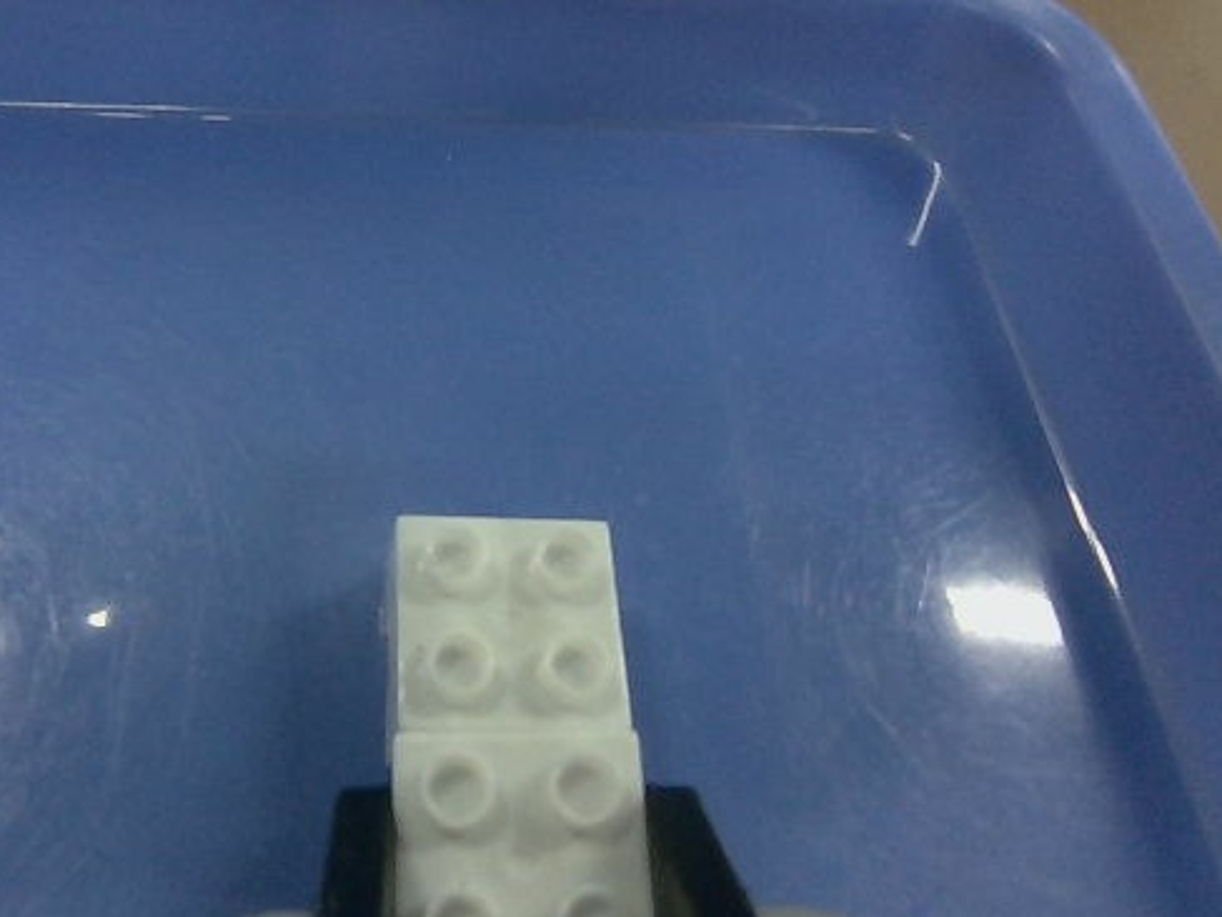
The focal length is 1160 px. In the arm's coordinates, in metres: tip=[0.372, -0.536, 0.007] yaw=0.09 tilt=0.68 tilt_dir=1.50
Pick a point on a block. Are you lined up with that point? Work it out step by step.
Block: at (522, 905)
Spot straight below the gripper: (519, 868)
Error right in the picture ≈ -0.003 m
Error up in the picture ≈ -0.009 m
Picture right, in the arm's axes = (cos(yaw), sin(yaw)) = (cos(0.09), sin(0.09)) = (0.996, 0.090)
Picture up, in the arm's axes = (-sin(yaw), cos(yaw)) = (-0.090, 0.996)
Move = error right · picture right + error up · picture up = -0.003 · (0.996, 0.090) + (-0.009) · (-0.090, 0.996) = (-0.002, -0.009) m
Goal = tip + move = (0.372, -0.536) + (-0.002, -0.009) = (0.370, -0.545) m
Distance to move = √((-0.002)² + (-0.009)²) = 0.009 m
Lined up (within 0.02 m)? 0.009 < 0.02, so yes
